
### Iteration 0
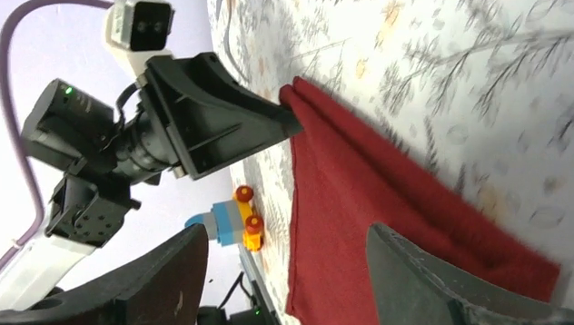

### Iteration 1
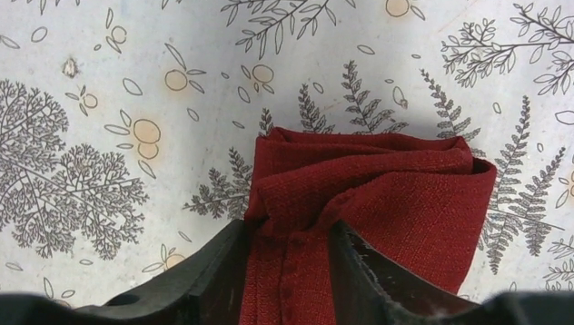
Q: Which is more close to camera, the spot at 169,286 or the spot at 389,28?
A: spot at 169,286
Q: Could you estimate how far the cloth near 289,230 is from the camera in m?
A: 0.145
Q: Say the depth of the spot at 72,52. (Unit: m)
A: 0.152
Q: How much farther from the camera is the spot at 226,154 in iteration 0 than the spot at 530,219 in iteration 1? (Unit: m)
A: 0.140
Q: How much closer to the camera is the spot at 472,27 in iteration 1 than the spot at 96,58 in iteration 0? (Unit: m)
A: 0.633
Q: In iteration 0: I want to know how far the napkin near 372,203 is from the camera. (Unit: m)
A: 0.204
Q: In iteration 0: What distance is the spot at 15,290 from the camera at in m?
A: 0.429
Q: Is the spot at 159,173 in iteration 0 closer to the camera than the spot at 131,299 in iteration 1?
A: nope
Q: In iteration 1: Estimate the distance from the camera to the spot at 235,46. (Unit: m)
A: 0.151
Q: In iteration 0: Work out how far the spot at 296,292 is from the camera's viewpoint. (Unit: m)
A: 0.411
